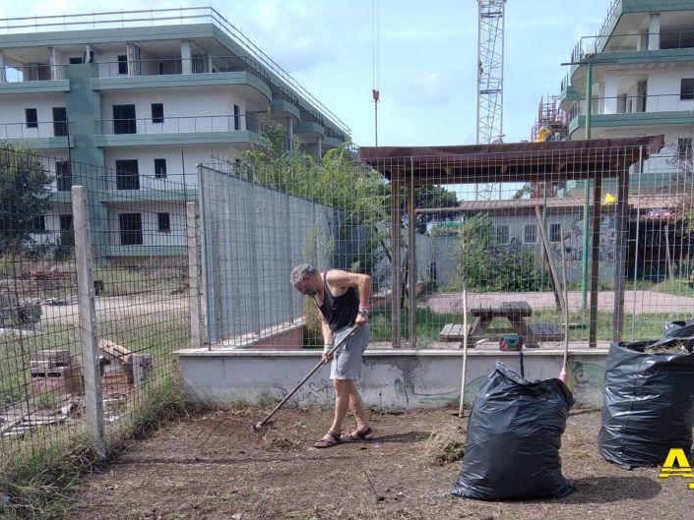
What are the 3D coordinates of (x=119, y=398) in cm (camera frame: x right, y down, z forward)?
(-221, 135, 527)

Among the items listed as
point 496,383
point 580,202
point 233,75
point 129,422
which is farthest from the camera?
point 233,75

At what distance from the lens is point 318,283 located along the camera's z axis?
4.79 m

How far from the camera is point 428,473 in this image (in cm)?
416

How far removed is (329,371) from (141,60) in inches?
1049

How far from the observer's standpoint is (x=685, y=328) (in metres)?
4.93

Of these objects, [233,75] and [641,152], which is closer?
[641,152]

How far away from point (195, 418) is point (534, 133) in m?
45.4

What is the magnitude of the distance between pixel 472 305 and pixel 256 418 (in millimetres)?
3573

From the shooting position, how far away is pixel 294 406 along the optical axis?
228 inches

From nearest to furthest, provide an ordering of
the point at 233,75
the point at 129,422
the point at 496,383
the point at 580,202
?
1. the point at 496,383
2. the point at 129,422
3. the point at 580,202
4. the point at 233,75

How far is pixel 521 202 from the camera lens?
298 inches

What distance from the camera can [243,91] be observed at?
2790 centimetres

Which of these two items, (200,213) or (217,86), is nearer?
(200,213)

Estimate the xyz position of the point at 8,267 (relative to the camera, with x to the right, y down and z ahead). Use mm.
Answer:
(-2428, 57, 3885)

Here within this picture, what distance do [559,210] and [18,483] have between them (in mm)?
8736

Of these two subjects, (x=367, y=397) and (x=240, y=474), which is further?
(x=367, y=397)

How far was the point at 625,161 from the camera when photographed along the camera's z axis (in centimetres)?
588

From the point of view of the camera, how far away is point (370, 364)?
5.76 meters

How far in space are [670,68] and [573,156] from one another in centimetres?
2493

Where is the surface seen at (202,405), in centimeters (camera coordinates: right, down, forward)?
(-154, 155, 579)

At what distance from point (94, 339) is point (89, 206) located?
1.10 m

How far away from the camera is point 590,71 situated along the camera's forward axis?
41.6 feet
